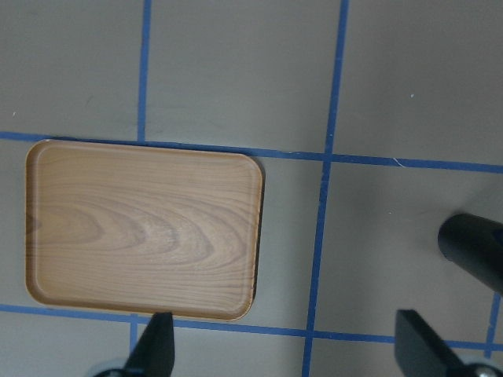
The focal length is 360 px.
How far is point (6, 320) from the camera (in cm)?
49.5
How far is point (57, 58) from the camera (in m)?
0.46
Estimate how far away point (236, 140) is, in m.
0.47
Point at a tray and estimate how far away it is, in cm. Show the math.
Pixel: (147, 229)
Edge pixels: (26, 221), (257, 238)
Size in the image = √((257 - 26)² + (238 - 221)²) = 232 px
Physical size ≈ 30.6 cm
Distance = focal length · physical size / size in the image = 360 · 30.6 / 232 = 47.5 cm
